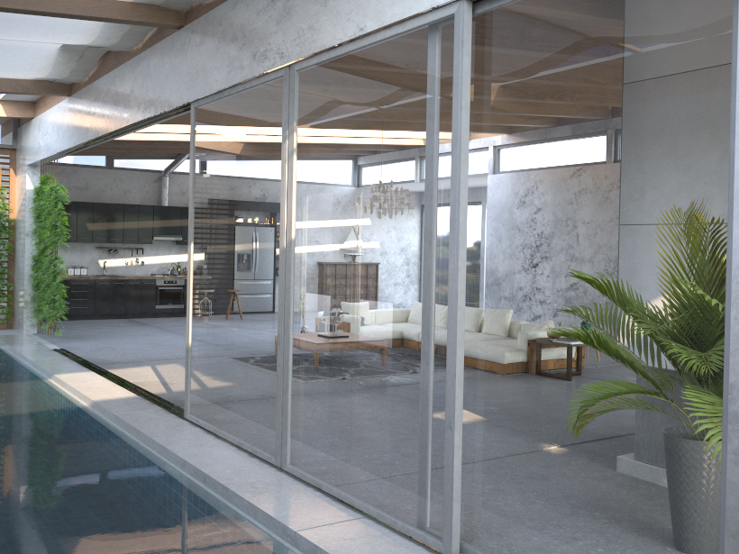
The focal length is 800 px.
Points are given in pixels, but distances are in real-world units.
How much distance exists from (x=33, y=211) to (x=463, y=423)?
10670mm

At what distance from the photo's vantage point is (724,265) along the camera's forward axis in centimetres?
279

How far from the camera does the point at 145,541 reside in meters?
4.28

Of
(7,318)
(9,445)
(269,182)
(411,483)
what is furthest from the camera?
(7,318)

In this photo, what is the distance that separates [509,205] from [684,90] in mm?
1007

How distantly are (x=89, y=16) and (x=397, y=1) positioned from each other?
3.49m

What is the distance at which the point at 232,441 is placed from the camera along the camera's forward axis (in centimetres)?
614

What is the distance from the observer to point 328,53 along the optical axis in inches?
194

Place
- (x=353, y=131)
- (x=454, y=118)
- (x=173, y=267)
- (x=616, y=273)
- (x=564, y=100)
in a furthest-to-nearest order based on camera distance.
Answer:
(x=173, y=267)
(x=353, y=131)
(x=454, y=118)
(x=564, y=100)
(x=616, y=273)

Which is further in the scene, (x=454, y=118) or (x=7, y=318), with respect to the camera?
(x=7, y=318)

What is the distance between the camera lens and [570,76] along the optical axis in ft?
11.1

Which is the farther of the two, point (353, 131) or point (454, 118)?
point (353, 131)

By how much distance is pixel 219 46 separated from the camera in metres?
6.35

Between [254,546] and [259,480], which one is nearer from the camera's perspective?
[254,546]

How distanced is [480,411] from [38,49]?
7.26 meters

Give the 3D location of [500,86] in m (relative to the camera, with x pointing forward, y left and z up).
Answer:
(3.75, -0.62, 0.90)

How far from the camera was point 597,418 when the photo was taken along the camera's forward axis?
10.7ft

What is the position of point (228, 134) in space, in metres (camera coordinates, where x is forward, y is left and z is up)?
(6.24, 1.10, 1.11)

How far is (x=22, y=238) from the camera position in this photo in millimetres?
13323

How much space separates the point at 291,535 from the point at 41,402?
4537 millimetres

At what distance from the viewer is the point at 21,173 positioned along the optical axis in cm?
1345

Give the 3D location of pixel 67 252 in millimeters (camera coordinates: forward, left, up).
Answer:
(15943, 5969, 485)

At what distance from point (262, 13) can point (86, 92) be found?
5.01 metres
